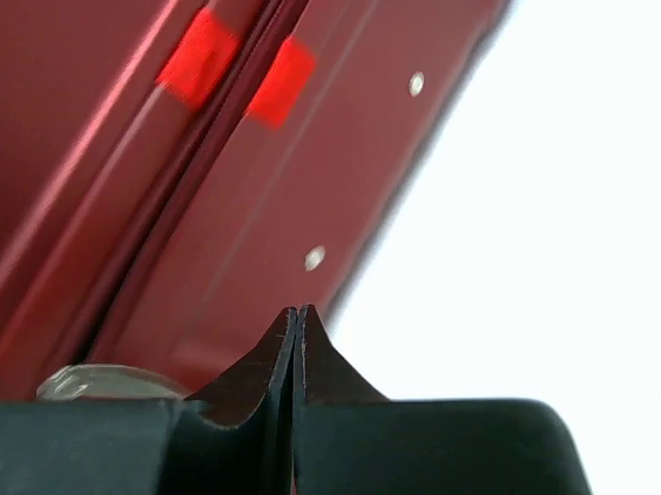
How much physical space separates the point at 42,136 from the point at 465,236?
180 mm

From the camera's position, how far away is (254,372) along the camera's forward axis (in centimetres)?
9.0

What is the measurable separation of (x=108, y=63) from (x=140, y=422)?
15.1 centimetres

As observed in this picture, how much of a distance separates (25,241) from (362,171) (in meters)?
0.146

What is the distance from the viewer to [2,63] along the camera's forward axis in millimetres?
133

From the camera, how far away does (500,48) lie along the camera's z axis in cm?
25.7

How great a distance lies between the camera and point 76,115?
14.6 cm

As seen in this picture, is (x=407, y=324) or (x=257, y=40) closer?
(x=257, y=40)

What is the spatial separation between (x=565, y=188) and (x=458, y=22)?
0.335ft

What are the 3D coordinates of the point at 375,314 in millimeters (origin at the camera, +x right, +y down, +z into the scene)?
(23, 35, 242)

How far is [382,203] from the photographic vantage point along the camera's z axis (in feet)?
0.823

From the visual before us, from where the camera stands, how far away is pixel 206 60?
16.7 centimetres

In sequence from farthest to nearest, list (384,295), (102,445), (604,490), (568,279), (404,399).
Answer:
(384,295)
(404,399)
(568,279)
(604,490)
(102,445)

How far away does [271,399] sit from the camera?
0.076 meters

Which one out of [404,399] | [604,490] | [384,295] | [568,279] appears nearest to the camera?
[604,490]

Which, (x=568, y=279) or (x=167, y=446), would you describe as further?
(x=568, y=279)

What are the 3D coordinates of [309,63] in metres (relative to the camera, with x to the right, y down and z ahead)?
(-0.009, -0.074, 0.188)

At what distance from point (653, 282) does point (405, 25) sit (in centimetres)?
14.9

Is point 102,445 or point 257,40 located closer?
point 102,445

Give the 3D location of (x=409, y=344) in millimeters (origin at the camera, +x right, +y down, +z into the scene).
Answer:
(38, 47, 224)

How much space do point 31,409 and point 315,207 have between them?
7.32 inches

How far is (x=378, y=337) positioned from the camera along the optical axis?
0.772 ft

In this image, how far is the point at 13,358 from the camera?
142 mm
